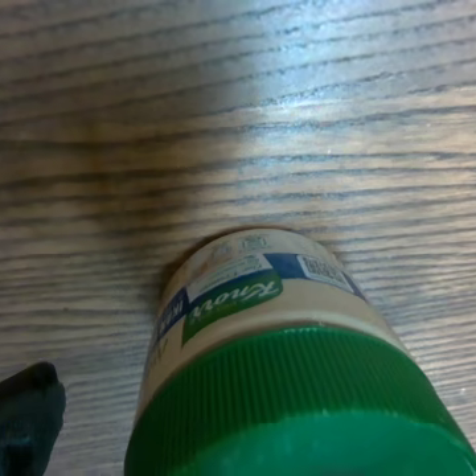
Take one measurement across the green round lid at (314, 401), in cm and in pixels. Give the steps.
Real span ≈ 5.2 cm
Edge pixels: (151, 401), (439, 401)
Span in the image = 439 − 151 = 288 px
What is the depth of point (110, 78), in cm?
11.8
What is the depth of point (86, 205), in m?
0.128
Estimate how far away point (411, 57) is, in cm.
12.8
